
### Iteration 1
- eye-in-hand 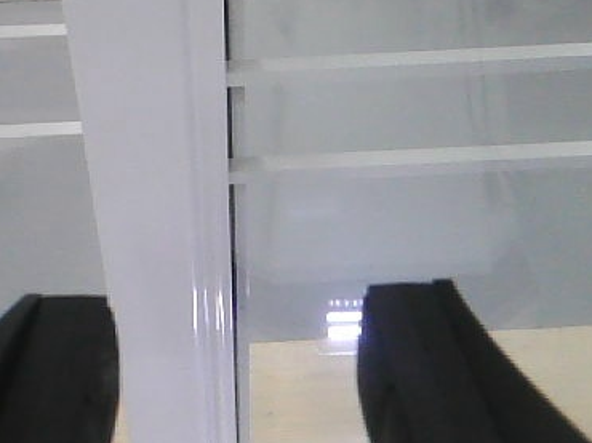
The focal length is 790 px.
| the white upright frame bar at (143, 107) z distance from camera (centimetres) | 41.4 |
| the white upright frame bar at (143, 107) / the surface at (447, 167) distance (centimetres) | 18.3 |
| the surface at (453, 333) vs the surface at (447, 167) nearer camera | surface at (453, 333) |

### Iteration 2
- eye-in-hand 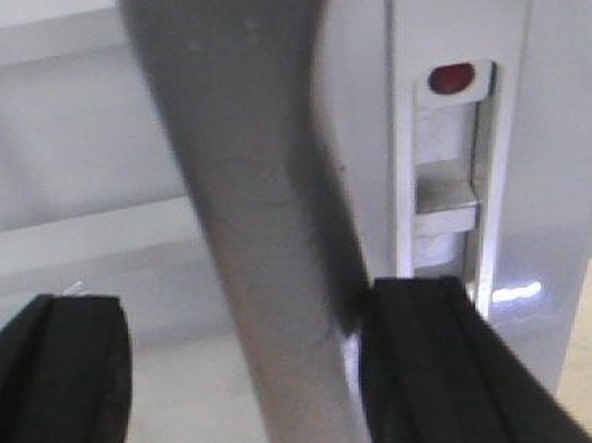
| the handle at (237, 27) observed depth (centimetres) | 7.6 |
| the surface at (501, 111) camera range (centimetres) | 19.7 |
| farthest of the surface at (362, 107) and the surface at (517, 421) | surface at (362, 107) |
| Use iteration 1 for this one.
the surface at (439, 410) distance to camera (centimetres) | 9.0 |
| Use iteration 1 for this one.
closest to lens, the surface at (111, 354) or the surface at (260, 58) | surface at (111, 354) |

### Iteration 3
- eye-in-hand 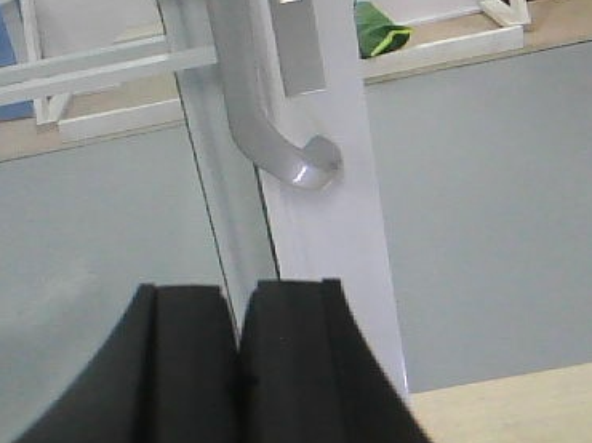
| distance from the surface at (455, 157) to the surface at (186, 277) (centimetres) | 158.6 |
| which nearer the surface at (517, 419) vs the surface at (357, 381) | surface at (357, 381) |
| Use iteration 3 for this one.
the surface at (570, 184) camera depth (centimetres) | 189.3 |
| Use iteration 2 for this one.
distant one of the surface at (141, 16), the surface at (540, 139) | surface at (540, 139) |
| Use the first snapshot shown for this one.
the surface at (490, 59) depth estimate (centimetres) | 42.9 |
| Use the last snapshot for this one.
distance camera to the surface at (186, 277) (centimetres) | 62.2 |
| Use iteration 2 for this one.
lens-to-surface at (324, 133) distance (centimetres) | 9.4 |
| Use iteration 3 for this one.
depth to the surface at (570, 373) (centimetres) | 135.1 |
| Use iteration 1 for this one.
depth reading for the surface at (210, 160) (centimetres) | 44.3 |
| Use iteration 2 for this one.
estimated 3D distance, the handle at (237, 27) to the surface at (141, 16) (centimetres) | 0.9 |
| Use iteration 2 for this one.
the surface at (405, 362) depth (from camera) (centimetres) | 9.3 |
